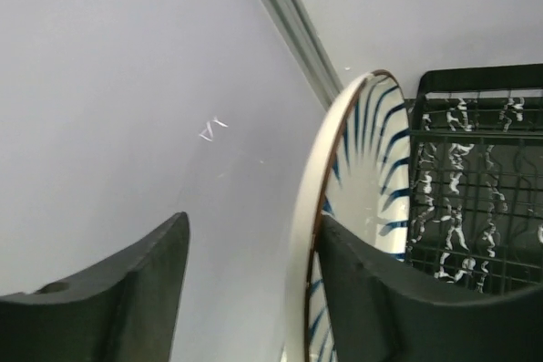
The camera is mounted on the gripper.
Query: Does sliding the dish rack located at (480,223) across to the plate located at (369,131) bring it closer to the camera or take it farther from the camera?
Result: Closer
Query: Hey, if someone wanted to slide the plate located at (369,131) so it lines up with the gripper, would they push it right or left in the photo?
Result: Left
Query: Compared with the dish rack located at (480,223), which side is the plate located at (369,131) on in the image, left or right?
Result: Left
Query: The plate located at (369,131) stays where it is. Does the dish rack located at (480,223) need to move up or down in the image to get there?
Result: Up
